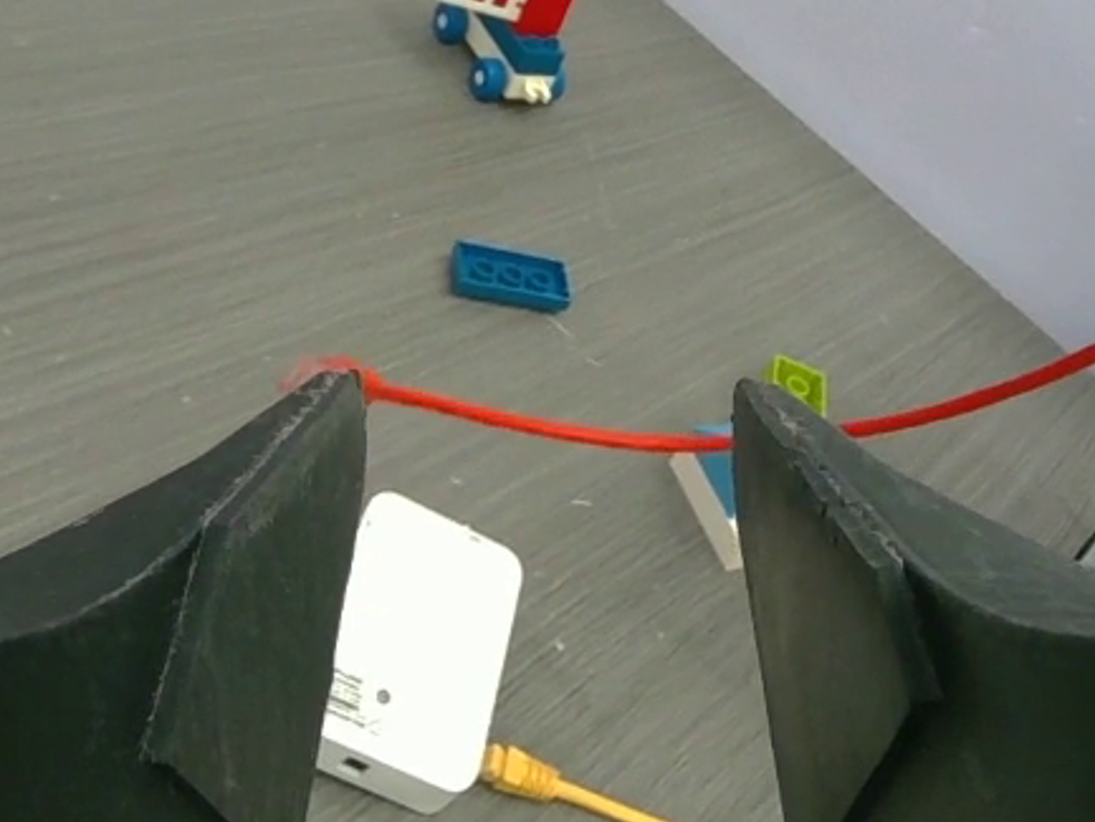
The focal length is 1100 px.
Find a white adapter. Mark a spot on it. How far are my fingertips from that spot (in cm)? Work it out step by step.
Where the fingertips would meet: pixel (545, 404), depth ≈ 14.9 cm
White adapter: pixel (433, 575), depth ≈ 41.7 cm
Ahead = object depth - fingertip depth = 41.7 - 14.9 = 26.8 cm
Right of the fingertips ≈ -4.7 cm
Down from the fingertips ≈ 9.7 cm
Total distance = √(ahead² + right² + down²) = √(26.8² + (-4.7)² + 9.7²) = 28.9 cm
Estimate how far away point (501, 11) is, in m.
0.698
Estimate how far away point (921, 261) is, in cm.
80.3
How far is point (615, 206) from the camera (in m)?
0.699
